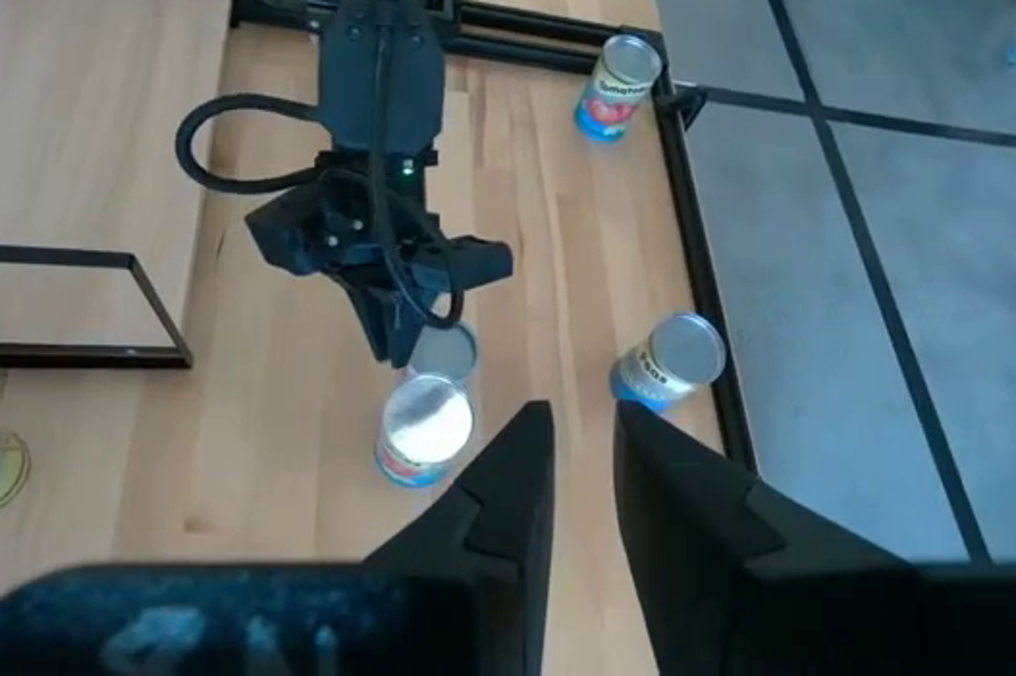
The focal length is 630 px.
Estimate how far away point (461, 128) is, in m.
0.706
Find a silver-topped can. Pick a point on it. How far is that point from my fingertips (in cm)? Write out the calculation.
Where the fingertips would meet: pixel (575, 432), depth ≈ 10.9 cm
Silver-topped can: pixel (671, 364), depth ≈ 53.4 cm
Ahead = object depth - fingertip depth = 53.4 - 10.9 = 42.5 cm
Right of the fingertips ≈ 12.4 cm
Down from the fingertips ≈ 1.5 cm
Total distance = √(ahead² + right² + down²) = √(42.5² + 12.4² + 1.5²) = 44.3 cm
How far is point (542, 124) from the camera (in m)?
0.740
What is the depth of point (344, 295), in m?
0.585
